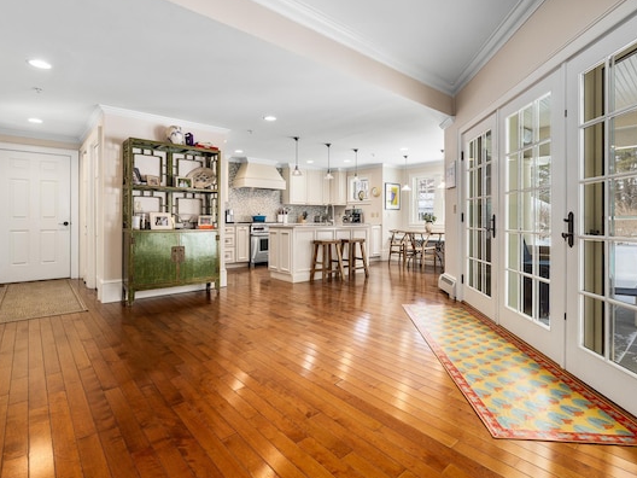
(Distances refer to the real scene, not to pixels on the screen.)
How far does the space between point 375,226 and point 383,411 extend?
718 centimetres

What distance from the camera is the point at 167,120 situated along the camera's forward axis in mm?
4853

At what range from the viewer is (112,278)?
14.6 feet

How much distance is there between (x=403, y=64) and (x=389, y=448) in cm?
355

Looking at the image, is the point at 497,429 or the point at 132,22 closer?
the point at 497,429

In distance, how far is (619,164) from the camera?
1.91 metres

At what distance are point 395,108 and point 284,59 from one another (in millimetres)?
1885

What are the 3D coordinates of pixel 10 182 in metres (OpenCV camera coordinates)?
(-4.71, -0.85, 5.42)

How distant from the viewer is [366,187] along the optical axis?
30.2ft

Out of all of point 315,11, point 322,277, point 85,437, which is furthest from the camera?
point 322,277

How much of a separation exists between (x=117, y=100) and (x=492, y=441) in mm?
4785

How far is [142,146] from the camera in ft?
15.0

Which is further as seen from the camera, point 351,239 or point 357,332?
point 351,239

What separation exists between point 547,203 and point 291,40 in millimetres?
2285

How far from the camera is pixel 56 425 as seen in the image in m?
1.69

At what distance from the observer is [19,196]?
5.50 meters

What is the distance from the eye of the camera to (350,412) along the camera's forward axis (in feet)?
5.90

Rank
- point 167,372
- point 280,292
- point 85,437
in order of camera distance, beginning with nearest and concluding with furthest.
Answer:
point 85,437, point 167,372, point 280,292

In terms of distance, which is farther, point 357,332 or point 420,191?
point 420,191

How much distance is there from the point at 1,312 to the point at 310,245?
3990 millimetres

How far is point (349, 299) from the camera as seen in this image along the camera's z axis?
14.5 feet

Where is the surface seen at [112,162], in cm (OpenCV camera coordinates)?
(-257, -95, 445)

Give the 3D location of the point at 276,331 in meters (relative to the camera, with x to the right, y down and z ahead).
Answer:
(-0.37, 0.82, 3.15)
